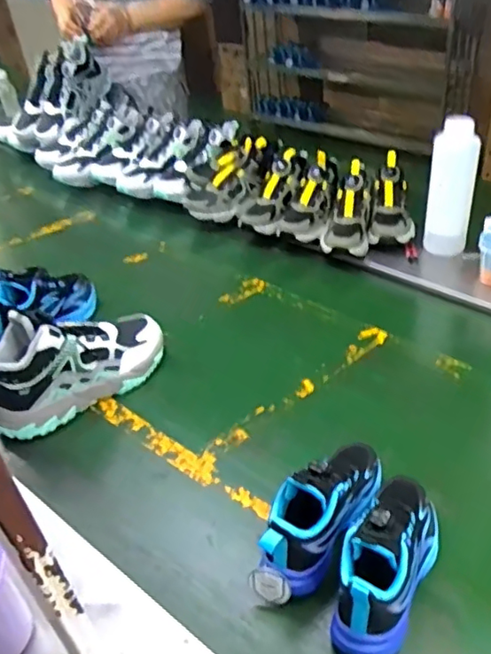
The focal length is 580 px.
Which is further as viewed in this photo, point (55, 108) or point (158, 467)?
point (55, 108)

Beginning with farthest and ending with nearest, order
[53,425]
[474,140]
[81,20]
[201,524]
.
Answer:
[81,20], [474,140], [53,425], [201,524]

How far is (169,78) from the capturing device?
6.883ft

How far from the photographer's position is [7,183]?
2.151 metres

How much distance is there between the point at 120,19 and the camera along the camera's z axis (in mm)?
1978

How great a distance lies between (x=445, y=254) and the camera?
1266 mm

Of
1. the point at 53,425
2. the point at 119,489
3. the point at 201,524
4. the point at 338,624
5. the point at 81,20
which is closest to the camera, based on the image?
the point at 338,624

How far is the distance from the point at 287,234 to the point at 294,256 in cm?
5.0

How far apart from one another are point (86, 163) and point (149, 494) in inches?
49.07

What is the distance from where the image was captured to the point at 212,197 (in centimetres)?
150.2

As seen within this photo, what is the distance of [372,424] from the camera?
834 millimetres

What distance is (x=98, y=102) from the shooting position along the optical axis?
1.951 m

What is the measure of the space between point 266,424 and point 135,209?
108.1 cm

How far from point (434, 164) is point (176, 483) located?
0.836 meters

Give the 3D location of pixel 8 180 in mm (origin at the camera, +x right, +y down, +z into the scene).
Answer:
(-758, -456, 2150)

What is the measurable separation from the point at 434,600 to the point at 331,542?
132 mm

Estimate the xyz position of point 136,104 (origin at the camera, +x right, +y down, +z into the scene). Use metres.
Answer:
(-0.320, -0.668, 2.009)

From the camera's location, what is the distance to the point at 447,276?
1.279 m

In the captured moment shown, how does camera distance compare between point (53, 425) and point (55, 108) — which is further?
point (55, 108)

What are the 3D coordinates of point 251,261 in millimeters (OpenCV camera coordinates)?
(21, -143, 1401)

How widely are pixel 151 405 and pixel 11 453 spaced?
0.698 feet

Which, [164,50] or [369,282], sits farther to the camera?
[164,50]

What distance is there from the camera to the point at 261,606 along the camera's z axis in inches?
23.97
